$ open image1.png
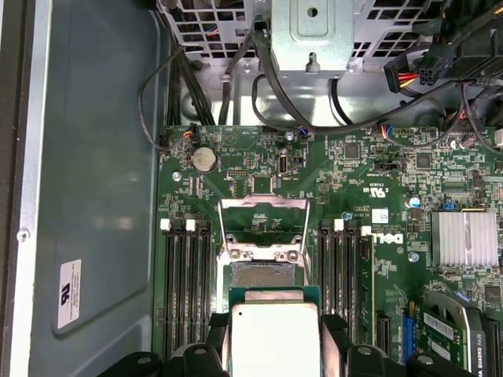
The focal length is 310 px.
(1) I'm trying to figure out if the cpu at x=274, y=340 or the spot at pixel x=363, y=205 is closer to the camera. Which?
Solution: The cpu at x=274, y=340.
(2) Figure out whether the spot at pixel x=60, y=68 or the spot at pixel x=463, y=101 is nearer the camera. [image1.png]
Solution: The spot at pixel x=60, y=68.
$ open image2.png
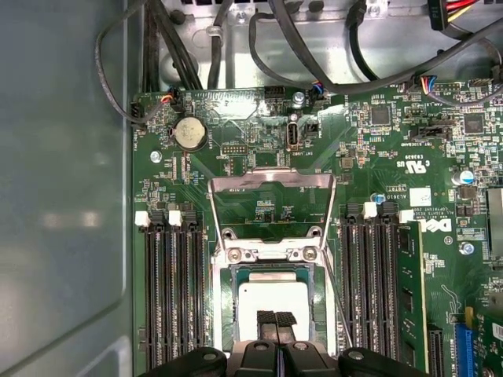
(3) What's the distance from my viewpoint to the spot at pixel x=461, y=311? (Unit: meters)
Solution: 0.189 m.
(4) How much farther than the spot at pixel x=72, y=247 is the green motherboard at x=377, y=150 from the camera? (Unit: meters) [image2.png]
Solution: 0.052 m.
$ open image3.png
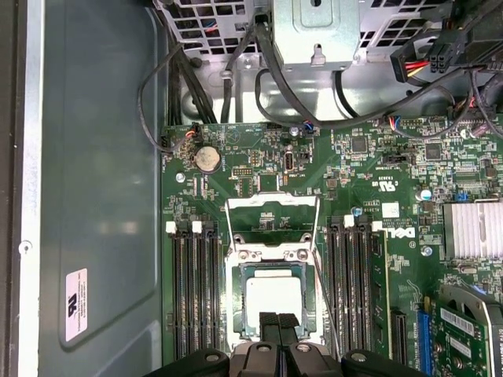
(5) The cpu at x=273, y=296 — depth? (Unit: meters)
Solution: 0.239 m.
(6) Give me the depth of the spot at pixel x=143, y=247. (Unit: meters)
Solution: 0.226 m.
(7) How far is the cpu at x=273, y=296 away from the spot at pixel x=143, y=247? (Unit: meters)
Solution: 0.105 m.
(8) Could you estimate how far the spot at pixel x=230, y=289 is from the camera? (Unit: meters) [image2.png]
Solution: 0.195 m.
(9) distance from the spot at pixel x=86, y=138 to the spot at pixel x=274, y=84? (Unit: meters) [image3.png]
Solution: 0.169 m.
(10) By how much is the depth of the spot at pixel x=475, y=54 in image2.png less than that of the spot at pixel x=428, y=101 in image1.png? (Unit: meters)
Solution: 0.042 m.
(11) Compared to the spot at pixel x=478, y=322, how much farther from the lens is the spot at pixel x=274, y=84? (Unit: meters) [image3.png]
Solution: 0.096 m.
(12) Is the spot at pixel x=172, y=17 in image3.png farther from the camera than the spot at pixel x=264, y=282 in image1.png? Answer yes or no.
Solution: No.
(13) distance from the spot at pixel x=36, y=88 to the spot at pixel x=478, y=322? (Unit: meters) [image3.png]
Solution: 0.245 m.
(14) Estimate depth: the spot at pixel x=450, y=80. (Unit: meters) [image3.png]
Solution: 0.248 m.
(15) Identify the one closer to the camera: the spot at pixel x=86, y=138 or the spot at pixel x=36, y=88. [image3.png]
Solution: The spot at pixel x=36, y=88.
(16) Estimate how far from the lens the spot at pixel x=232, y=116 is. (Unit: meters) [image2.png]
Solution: 0.204 m.
